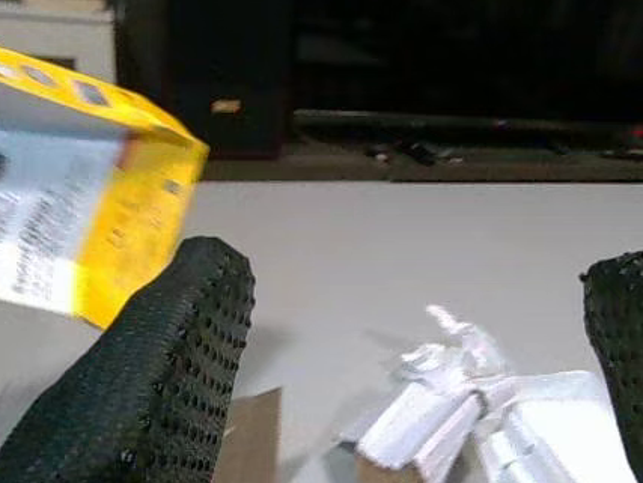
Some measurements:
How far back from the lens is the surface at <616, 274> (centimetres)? 8.7 cm
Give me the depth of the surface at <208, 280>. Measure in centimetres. 8.7 cm
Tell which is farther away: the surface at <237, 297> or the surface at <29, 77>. the surface at <29, 77>
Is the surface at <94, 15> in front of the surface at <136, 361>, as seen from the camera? nope
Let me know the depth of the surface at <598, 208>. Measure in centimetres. 81.7 cm
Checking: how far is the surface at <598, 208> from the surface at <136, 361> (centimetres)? 85.4 cm
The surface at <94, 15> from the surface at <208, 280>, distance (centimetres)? 107.6 cm
